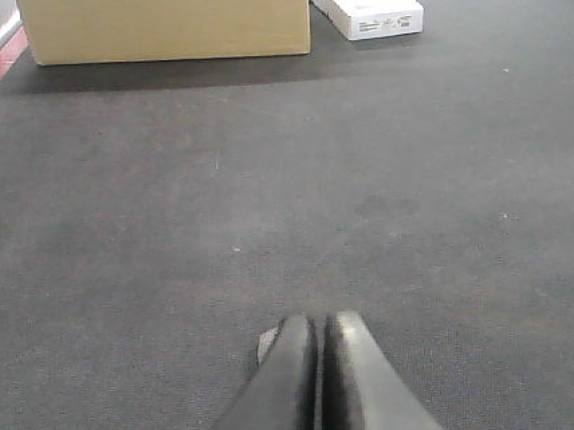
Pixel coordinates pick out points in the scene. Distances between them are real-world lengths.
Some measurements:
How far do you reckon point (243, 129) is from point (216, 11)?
28.0 centimetres.
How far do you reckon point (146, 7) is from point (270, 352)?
102.6 centimetres.
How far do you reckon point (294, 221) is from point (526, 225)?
23.3 centimetres.
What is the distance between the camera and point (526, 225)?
65.5 centimetres.
